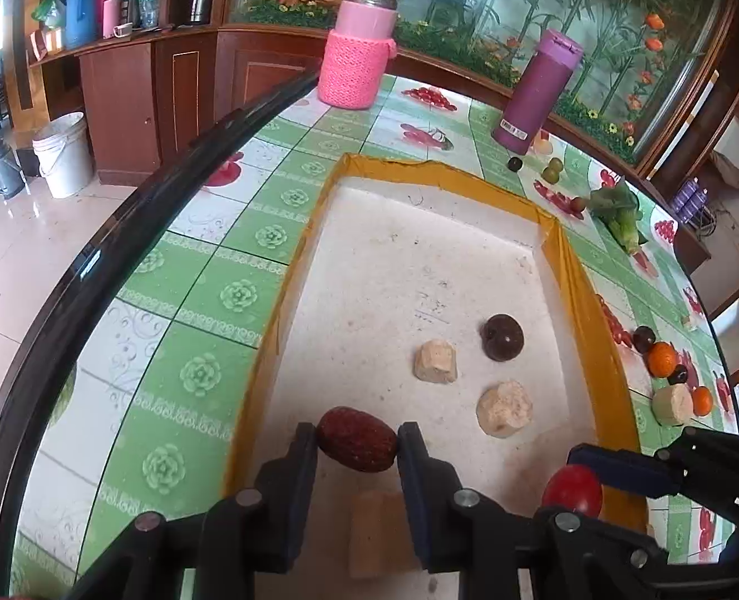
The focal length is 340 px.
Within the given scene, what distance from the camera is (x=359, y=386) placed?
162 millimetres

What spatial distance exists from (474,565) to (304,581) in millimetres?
89

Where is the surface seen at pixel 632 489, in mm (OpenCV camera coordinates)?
(121, 79, 101)

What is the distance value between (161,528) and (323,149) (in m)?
0.312

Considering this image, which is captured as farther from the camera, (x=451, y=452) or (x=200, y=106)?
(x=200, y=106)

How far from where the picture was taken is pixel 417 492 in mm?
78

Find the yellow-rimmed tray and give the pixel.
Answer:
[577, 294]

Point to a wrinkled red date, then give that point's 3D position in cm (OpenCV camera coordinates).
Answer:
(357, 446), at (-0.4, 4.8, 10.6)

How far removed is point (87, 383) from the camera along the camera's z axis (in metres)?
0.121

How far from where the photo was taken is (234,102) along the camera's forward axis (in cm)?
113.1

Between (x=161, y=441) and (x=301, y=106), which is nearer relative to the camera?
(x=161, y=441)

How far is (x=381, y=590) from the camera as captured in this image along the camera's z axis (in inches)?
4.04

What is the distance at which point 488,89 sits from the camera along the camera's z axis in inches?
38.91

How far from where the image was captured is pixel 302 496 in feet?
0.257

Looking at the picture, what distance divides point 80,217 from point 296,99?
1388 mm

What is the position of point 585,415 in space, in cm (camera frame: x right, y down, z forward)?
(13.6, 6.7, 17.3)

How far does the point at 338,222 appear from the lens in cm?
23.1

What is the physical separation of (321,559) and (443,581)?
0.184 feet

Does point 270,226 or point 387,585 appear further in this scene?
point 270,226
